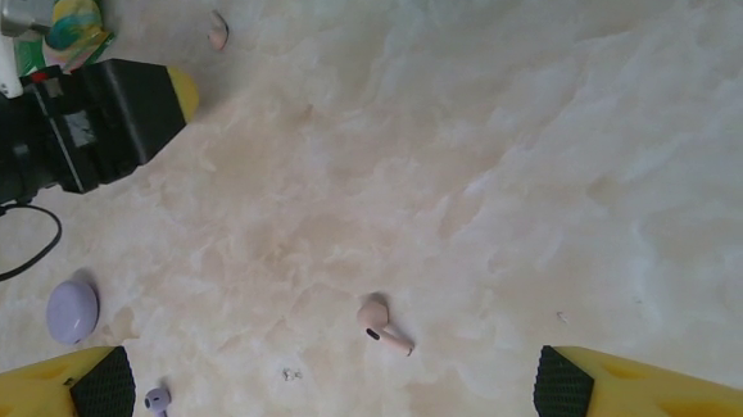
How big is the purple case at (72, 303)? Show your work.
Actual size ≈ 4.9 cm
Opposite edges: (72, 279), (72, 344)
Size in pixels = 344 − 279 = 65 px
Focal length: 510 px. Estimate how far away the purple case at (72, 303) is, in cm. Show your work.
Distance from the camera = focal length × actual size ÷ size in pixels = 510 × 4.9 ÷ 65 = 38.4 cm
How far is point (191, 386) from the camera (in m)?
0.329
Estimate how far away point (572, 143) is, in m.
0.226
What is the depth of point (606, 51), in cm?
22.4
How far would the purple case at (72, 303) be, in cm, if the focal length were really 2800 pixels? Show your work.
Distance from the camera = focal length × actual size ÷ size in pixels = 2800 × 4.9 ÷ 65 = 211.1 cm
